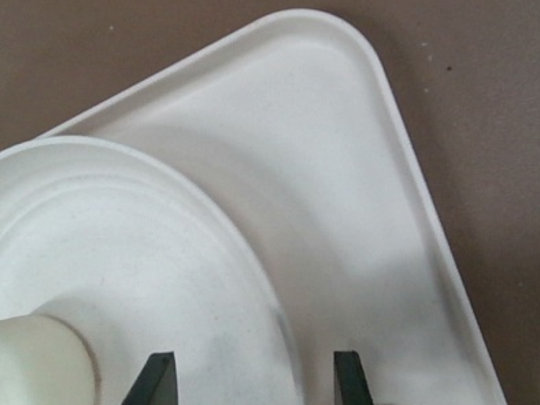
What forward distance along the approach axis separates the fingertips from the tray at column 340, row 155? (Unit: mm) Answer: 28 millimetres.
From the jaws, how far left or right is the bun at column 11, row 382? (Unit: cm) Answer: Left by 8.6 centimetres.
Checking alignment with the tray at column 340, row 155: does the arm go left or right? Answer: Right.
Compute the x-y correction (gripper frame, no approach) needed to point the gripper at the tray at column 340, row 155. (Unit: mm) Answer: Right by 29 millimetres and up by 67 millimetres.
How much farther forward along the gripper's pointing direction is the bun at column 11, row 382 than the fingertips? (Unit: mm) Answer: 19 millimetres.
